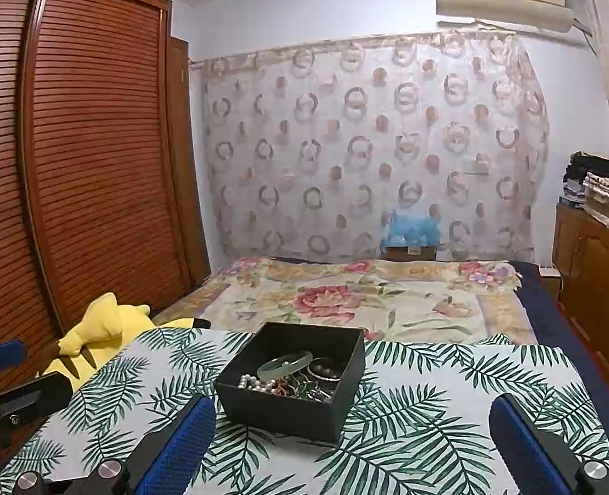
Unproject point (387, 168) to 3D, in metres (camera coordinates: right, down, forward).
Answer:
(0.514, -0.516, 2.093)

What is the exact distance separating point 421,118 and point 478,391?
197.1 cm

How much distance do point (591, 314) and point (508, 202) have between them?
87.3 centimetres

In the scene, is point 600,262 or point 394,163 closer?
point 600,262

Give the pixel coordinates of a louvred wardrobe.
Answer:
(52,181)

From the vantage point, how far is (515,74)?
1.636 metres

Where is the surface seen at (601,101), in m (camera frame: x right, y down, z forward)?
(1.869, -1.107, 1.454)

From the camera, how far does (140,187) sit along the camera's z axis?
126.0 cm

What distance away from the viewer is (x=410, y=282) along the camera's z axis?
133.8 cm

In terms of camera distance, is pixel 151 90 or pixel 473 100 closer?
pixel 151 90

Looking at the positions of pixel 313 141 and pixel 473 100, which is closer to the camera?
pixel 473 100

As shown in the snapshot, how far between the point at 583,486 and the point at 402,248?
6.766 feet

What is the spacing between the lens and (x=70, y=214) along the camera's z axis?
0.926 meters

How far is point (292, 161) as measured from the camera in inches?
88.31

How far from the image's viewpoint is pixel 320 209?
2.278 meters

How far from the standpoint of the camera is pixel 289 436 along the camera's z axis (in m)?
0.302

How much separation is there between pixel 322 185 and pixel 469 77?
1.198 metres

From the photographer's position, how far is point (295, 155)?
222.8 cm
